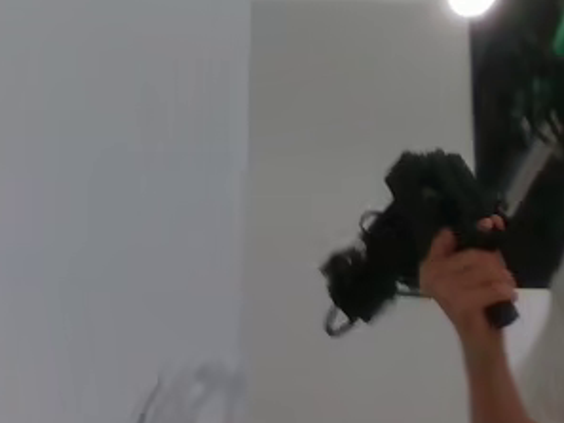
[request] How much distance lies between the surface at (536, 118) and the surface at (293, 156), point to point?
[reply] 0.81 meters
[request] How much distance lies between the surface at (291, 124) and the surface at (35, 63), point to point?
[reply] 1.17 meters
[request] How much distance lies between the surface at (204, 25) and the surface at (352, 90), point to point?
[reply] 1.15 meters
